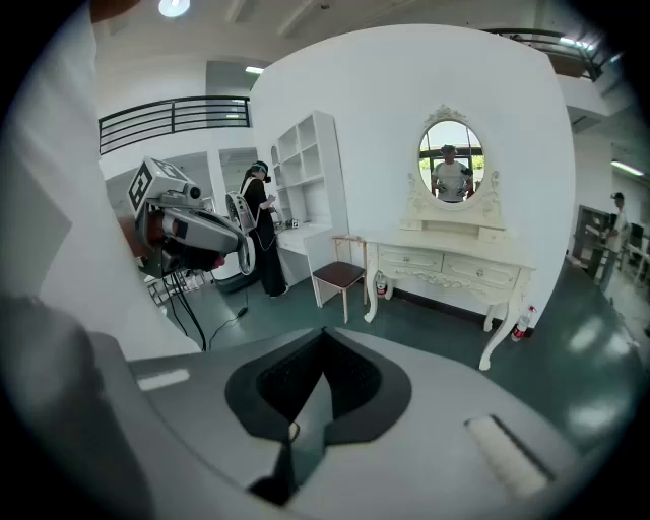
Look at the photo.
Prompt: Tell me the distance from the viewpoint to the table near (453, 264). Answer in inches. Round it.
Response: Somewhere near 27 inches.

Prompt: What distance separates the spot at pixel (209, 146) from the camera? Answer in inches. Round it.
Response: 80 inches or so.

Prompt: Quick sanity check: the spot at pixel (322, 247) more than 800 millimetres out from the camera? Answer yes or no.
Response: Yes.

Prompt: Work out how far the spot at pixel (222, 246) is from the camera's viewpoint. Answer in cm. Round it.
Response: Looks like 15 centimetres.

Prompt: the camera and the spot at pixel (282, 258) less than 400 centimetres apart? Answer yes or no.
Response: Yes.

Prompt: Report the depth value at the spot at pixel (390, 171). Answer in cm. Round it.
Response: Roughly 114 centimetres from the viewpoint.

